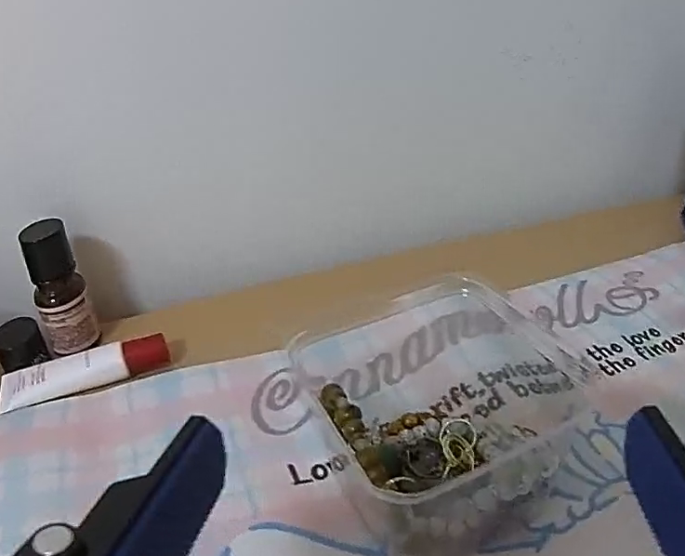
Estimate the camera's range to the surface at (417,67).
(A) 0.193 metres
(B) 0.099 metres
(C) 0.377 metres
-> (C) 0.377 metres
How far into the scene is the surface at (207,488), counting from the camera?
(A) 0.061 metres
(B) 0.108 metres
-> (B) 0.108 metres
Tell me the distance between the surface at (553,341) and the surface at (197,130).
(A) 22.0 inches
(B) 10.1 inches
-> (B) 10.1 inches
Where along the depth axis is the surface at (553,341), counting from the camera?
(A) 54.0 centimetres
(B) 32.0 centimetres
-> (B) 32.0 centimetres
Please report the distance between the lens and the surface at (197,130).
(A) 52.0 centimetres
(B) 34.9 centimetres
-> (B) 34.9 centimetres
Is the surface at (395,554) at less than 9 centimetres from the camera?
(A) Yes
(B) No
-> (B) No
